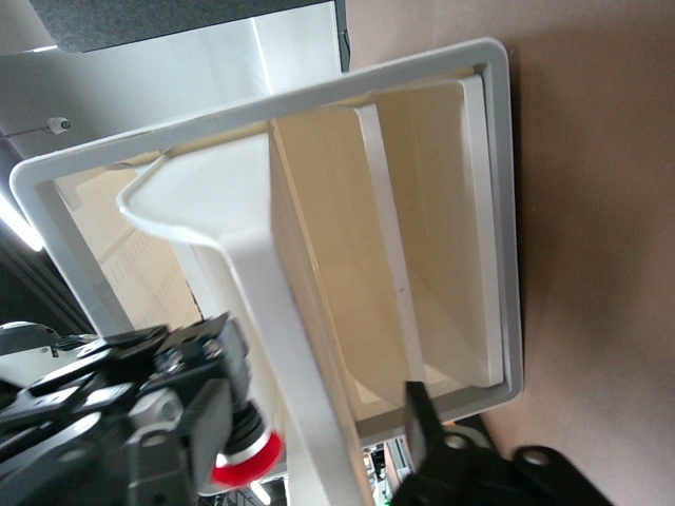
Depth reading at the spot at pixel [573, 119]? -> 0.209 meters
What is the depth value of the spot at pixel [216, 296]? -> 0.273 meters
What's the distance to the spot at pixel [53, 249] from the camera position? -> 0.239 meters
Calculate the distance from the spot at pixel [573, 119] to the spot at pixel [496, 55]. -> 0.062 meters
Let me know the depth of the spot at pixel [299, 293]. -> 0.114 meters
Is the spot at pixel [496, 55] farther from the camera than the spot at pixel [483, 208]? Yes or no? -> no
